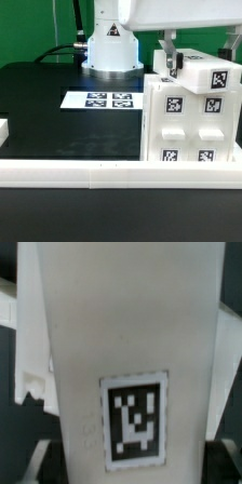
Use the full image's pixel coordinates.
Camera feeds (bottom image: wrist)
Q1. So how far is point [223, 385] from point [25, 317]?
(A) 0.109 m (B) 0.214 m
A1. A

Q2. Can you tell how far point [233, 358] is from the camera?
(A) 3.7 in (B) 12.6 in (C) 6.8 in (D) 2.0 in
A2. A

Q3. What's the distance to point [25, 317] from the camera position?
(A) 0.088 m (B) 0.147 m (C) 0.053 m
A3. A

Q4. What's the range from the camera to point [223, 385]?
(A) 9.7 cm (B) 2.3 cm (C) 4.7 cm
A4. A

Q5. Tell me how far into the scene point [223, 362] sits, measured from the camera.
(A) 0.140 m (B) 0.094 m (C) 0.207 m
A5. B

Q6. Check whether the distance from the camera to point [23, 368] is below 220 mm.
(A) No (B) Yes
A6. B

